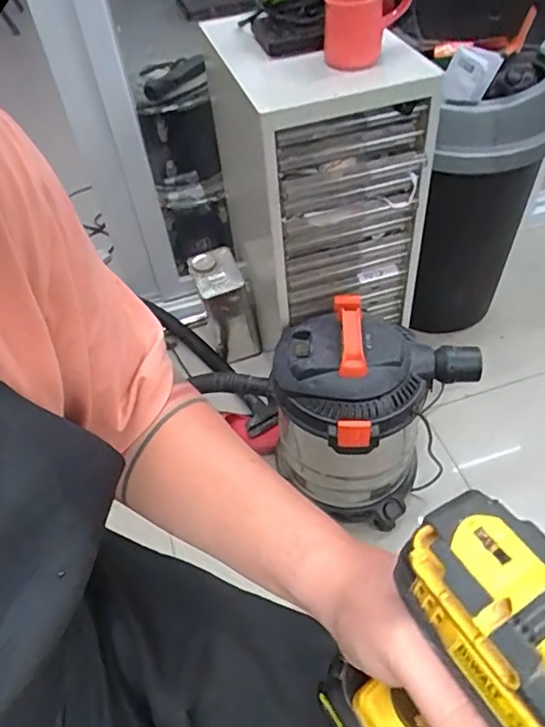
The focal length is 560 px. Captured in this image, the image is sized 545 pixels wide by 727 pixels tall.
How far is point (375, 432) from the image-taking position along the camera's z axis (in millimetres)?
853

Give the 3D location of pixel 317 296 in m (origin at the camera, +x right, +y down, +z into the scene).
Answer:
(0.088, -0.130, 1.085)

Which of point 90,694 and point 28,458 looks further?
point 90,694

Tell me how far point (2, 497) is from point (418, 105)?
2.743ft

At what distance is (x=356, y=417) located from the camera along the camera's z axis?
2.822 feet

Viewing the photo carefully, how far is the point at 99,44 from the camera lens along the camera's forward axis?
3.443 ft

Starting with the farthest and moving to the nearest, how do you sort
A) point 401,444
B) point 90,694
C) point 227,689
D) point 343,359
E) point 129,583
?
point 401,444
point 343,359
point 129,583
point 227,689
point 90,694

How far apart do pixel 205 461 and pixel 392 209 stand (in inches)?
28.40

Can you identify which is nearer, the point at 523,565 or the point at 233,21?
the point at 523,565

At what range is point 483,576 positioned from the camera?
210 mm

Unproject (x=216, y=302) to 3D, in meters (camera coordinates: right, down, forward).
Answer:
(-0.125, -0.137, 1.254)

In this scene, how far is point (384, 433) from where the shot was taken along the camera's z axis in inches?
33.36

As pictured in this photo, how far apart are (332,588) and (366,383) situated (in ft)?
1.924

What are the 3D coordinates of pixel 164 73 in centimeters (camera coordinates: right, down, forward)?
(-28.8, -77.3, 148.5)

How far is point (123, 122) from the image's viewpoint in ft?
3.807

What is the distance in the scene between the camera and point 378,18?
2.906 feet

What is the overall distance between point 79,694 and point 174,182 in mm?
1445

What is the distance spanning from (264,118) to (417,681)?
0.720 m

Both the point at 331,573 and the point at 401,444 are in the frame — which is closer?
the point at 331,573

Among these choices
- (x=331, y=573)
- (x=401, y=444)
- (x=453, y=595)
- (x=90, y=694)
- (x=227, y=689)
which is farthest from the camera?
(x=401, y=444)

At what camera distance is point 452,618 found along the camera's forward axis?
0.211 m

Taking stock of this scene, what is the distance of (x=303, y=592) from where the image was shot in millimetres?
312

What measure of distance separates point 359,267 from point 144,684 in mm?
823
